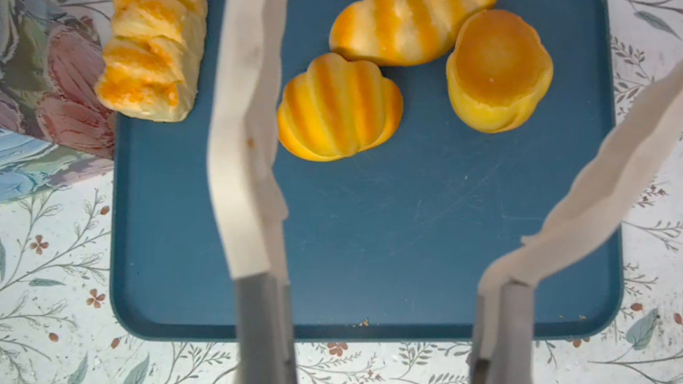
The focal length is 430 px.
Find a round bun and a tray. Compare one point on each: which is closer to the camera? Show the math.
Round bun: pixel (497, 70), depth ~ 27.6 cm
Tray: pixel (383, 245), depth ~ 32.2 cm
Comparison: 27.6 < 32.2
Answer: round bun
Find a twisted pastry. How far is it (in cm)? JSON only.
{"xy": [152, 37], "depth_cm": 30.3}
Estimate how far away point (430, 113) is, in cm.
33.0
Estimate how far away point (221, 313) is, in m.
0.324
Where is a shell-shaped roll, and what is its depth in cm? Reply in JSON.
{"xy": [340, 107], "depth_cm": 28.4}
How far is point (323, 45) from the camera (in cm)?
33.9
